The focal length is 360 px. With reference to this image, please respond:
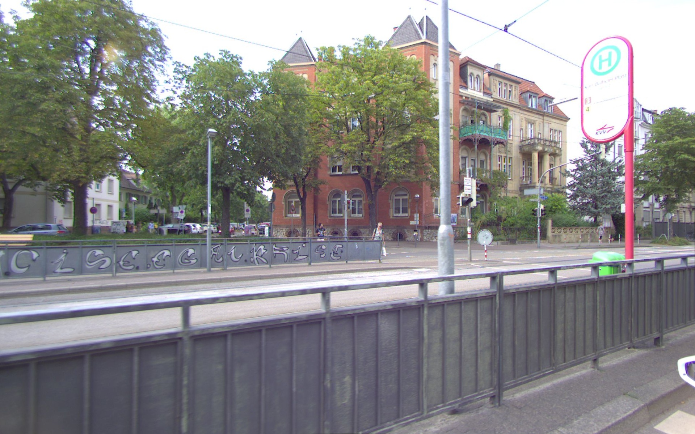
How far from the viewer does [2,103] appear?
49.6ft

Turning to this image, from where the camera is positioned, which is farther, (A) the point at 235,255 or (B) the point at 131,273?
(A) the point at 235,255

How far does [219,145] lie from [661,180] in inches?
1630

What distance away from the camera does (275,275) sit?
9476mm

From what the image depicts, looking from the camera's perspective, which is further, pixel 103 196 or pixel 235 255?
pixel 103 196

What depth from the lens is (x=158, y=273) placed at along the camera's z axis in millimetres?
9197

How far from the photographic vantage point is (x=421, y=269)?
11.2 meters

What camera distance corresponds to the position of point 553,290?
26.1 feet

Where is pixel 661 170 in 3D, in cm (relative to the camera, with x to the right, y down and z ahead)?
(3001, -451, 3439)

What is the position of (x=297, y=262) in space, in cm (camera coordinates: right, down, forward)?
(-176, 137, 1180)

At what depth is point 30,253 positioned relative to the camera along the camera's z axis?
864 centimetres

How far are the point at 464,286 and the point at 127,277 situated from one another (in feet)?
26.4

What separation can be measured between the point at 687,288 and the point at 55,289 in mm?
10745

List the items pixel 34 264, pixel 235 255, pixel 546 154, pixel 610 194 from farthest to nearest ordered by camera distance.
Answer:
pixel 546 154, pixel 610 194, pixel 235 255, pixel 34 264

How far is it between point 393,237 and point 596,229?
62.4 feet

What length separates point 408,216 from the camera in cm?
3153

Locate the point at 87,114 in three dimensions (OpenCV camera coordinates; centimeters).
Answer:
(-1381, -533, 1870)

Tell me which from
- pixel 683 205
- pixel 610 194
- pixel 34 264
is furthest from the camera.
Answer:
pixel 683 205

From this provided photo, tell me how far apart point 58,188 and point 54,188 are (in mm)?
1969

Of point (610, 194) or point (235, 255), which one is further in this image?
point (610, 194)

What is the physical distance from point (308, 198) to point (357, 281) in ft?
88.5

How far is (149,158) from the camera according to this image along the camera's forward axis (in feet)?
63.6

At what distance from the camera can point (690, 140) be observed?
106 feet
